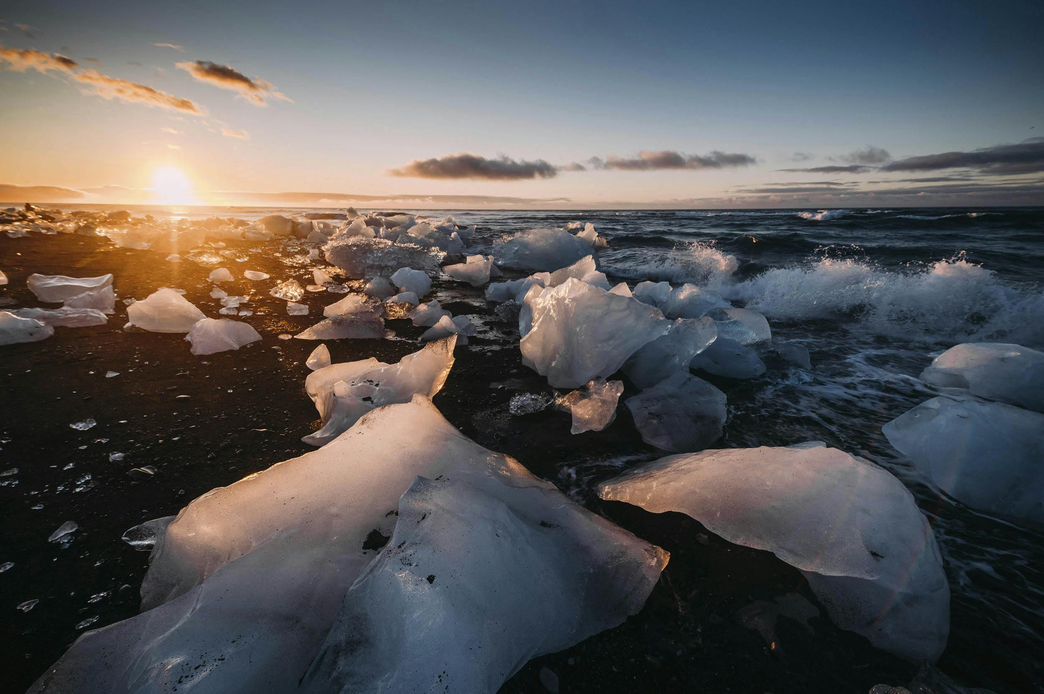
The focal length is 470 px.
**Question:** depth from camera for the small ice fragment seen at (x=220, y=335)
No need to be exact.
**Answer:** Roughly 221 cm.

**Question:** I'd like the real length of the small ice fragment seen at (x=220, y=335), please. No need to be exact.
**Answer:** Roughly 35 cm.

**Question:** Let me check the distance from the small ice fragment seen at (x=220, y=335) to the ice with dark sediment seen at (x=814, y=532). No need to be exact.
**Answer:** Roughly 245 cm.

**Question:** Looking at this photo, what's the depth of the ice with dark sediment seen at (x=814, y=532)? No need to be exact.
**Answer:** Roughly 115 cm.

